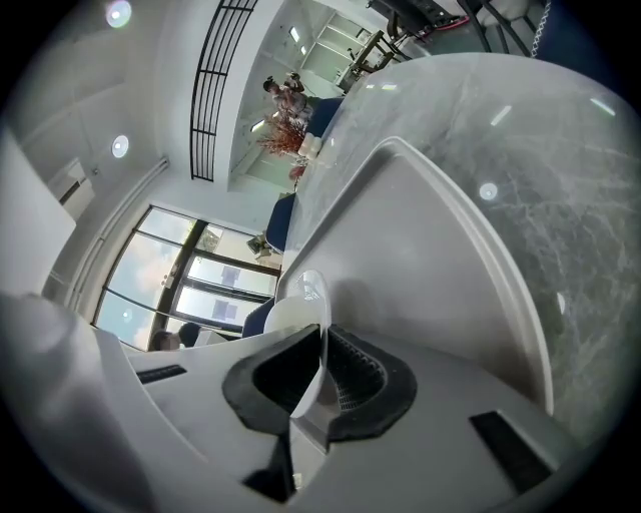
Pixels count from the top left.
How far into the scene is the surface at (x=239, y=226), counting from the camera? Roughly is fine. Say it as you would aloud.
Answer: One hundred fifty-five inches
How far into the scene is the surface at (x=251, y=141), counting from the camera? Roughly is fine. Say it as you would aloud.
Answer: One hundred sixty-seven inches
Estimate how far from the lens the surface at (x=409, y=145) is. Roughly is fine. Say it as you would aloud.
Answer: Four inches
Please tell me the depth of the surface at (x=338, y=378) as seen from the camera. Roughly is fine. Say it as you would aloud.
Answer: Three inches
